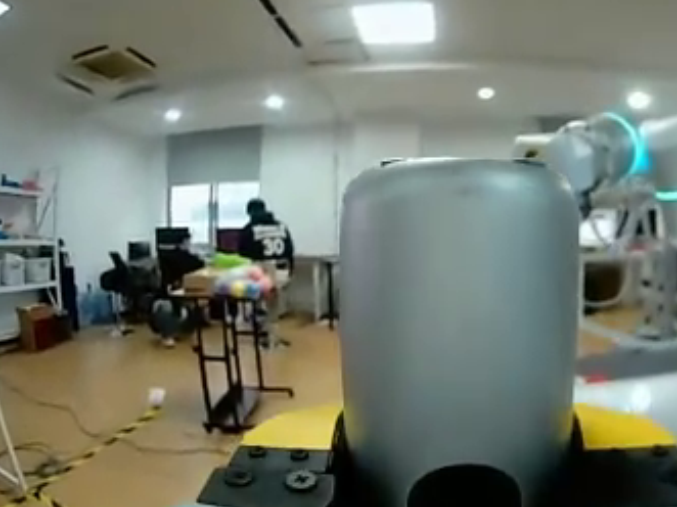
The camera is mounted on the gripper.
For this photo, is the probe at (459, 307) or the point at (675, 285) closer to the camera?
probe at (459, 307)

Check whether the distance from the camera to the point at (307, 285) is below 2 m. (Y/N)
N.

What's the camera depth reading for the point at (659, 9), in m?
2.09

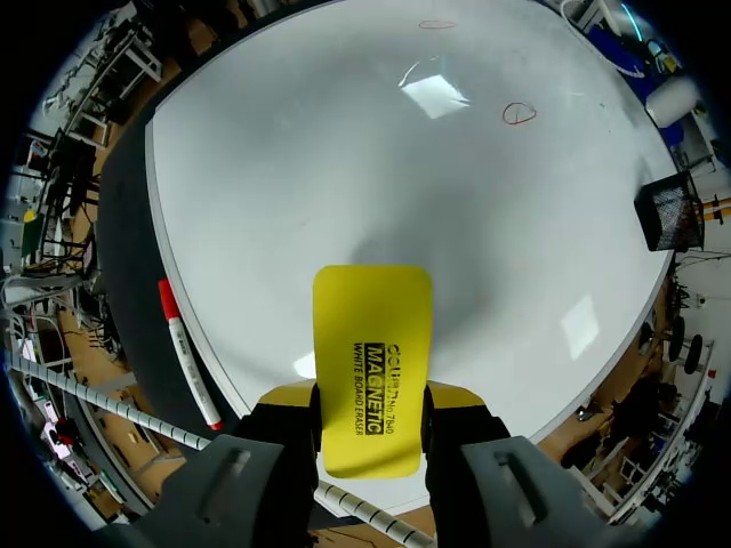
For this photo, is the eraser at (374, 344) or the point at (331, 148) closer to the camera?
eraser at (374, 344)

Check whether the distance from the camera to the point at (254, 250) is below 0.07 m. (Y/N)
N.

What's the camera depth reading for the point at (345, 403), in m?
0.09

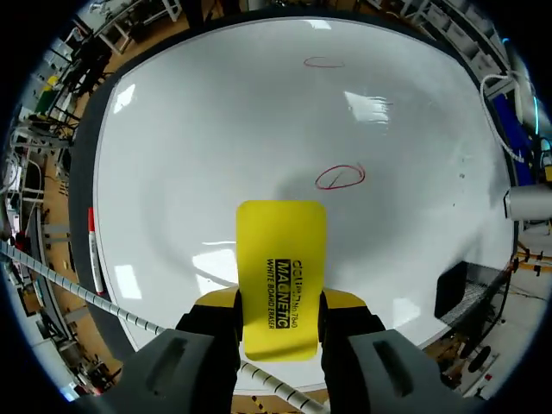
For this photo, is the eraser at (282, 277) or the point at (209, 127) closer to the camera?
eraser at (282, 277)

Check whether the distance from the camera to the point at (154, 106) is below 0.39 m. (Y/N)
Y.

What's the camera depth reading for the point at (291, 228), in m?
0.09

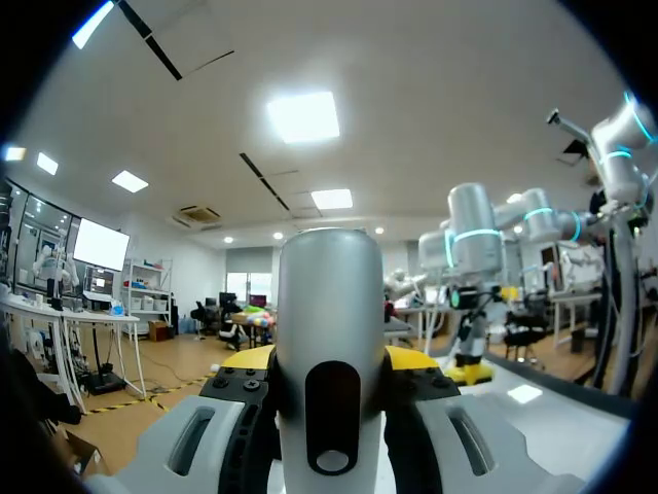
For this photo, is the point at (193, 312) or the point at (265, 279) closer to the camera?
point at (193, 312)

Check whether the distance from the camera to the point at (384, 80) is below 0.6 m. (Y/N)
N.

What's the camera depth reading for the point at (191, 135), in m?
1.72

